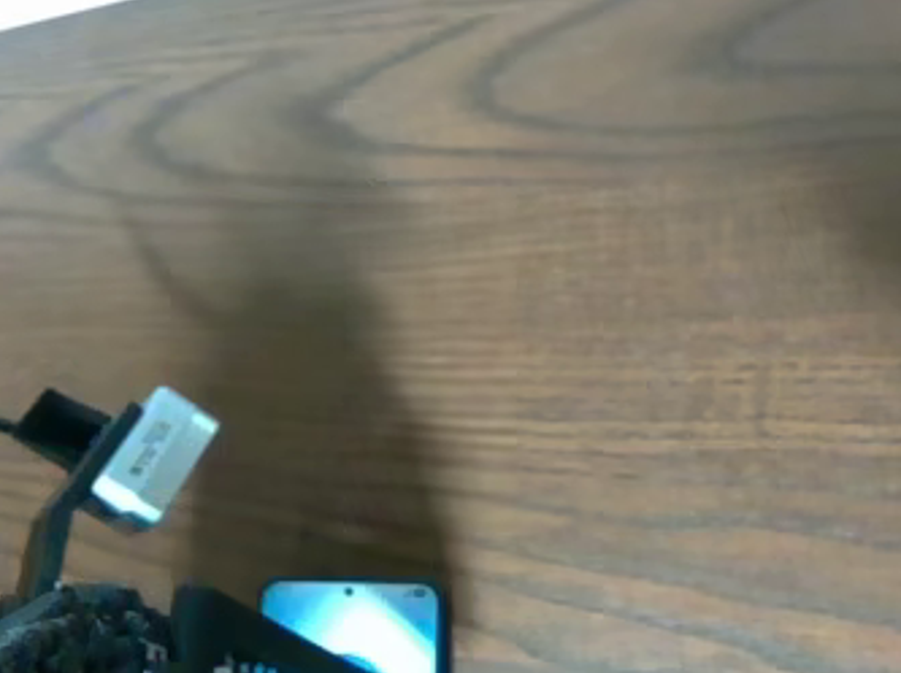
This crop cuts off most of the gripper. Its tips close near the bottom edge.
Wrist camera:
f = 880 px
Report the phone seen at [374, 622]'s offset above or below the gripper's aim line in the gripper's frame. Down: 0.171 meters.
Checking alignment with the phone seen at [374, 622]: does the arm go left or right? left
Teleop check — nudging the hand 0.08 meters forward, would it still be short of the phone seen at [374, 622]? Yes.
